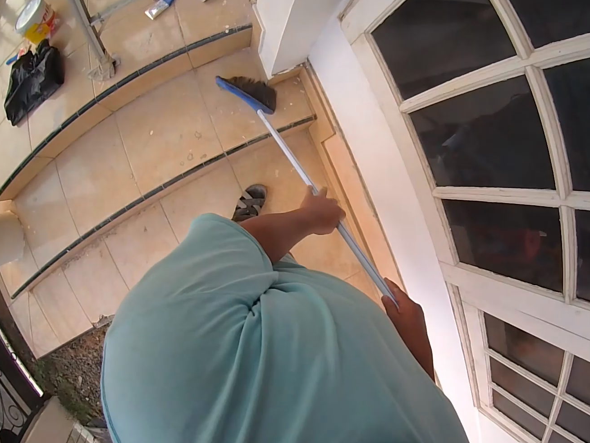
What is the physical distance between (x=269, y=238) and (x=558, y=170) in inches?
17.57

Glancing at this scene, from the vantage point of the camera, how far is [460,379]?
0.900 m

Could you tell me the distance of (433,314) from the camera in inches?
35.78

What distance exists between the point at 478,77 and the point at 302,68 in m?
0.802

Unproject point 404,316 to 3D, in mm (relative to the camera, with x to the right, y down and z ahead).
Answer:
(193, 174, 457)

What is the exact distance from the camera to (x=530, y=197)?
32.4 cm

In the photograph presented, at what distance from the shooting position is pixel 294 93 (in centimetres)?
106.2

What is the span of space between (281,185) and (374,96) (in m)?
0.758

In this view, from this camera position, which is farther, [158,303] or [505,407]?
[505,407]

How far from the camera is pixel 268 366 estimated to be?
0.145m

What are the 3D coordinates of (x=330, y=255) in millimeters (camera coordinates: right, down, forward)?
(181, 177, 1431)

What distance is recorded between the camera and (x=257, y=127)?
3.473ft

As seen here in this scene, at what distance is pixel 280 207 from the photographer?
50.90 inches

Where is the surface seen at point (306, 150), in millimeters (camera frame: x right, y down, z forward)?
(50, -334, 1289)

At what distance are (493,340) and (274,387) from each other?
8.176 ft

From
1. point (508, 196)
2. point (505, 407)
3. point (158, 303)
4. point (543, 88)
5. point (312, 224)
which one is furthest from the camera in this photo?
point (505, 407)

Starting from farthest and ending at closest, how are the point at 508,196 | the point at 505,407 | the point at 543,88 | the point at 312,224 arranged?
the point at 505,407, the point at 312,224, the point at 508,196, the point at 543,88

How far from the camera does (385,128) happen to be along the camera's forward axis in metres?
0.636

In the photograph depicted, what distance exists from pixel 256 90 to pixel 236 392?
1.078m

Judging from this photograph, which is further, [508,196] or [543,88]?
[508,196]

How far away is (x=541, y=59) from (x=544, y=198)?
213 millimetres

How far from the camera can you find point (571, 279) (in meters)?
0.281
